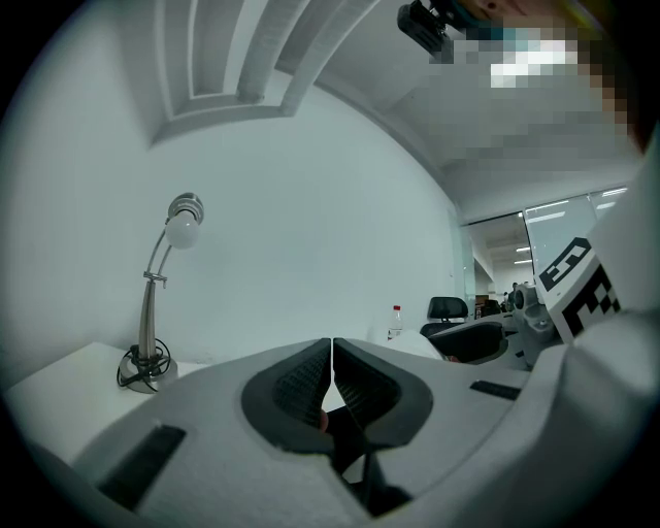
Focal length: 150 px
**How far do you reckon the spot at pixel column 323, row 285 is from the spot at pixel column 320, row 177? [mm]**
491 mm

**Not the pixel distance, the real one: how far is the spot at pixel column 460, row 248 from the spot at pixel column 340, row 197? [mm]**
1935 mm

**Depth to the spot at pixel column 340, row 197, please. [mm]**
720 mm

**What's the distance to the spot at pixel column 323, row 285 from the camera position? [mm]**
614 mm

